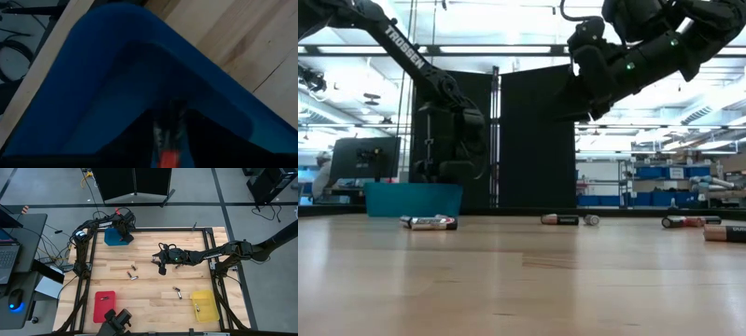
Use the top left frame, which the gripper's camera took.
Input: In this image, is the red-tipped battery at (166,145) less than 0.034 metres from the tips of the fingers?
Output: yes
